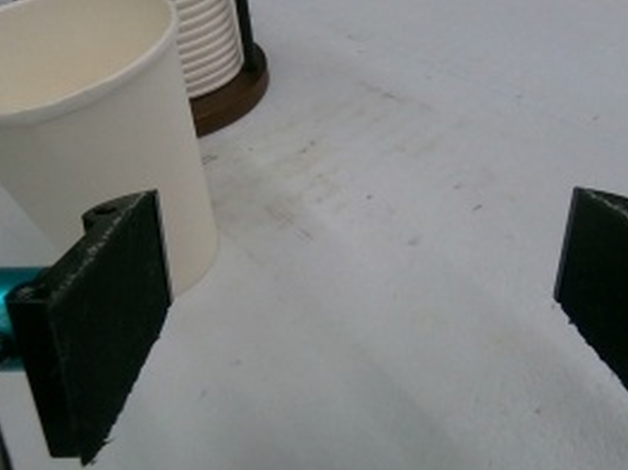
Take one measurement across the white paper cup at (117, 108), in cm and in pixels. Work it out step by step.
Actual size: about 6.2 cm
Edges: (20, 204), (176, 52)
Size in pixels = sqrt((176 - 20)^2 + (204 - 52)^2) = 218 px
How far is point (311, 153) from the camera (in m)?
0.245
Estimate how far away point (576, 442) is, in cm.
14.3
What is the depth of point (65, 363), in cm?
7.0
